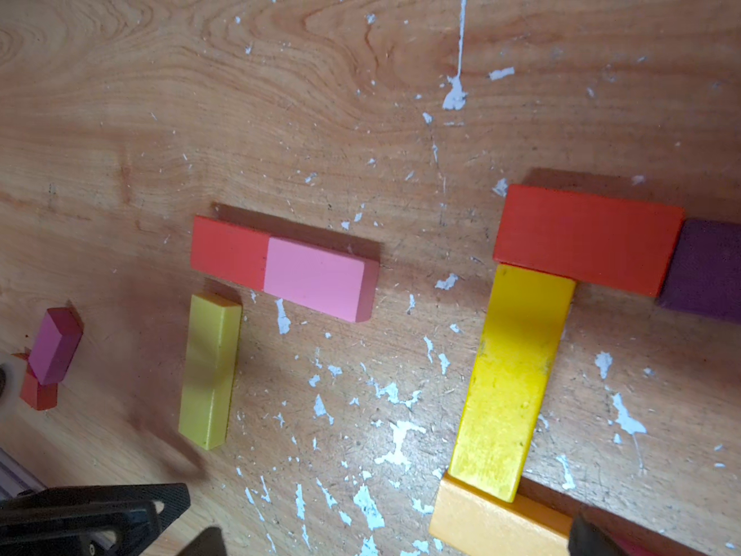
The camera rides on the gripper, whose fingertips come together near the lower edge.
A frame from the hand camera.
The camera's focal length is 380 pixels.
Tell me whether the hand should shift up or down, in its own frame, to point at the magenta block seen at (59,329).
Down
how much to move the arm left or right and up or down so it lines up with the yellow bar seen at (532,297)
Right by 51 millimeters / up by 32 millimeters
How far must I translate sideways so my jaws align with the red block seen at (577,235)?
Right by 64 millimeters
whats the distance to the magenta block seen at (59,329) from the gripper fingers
350 millimeters
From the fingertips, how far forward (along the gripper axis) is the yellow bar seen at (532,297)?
76 millimeters
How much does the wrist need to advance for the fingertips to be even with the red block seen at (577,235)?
77 millimeters
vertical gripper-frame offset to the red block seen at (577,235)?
Up by 55 millimeters
